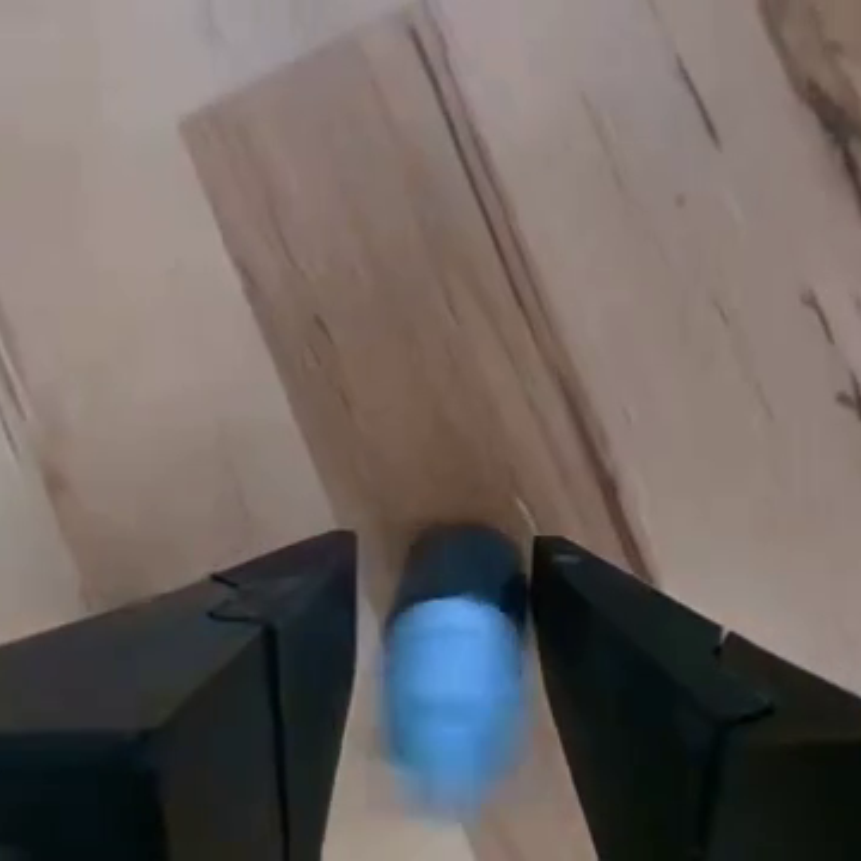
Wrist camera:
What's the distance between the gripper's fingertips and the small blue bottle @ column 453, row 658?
The small blue bottle @ column 453, row 658 is 2.0 centimetres away.
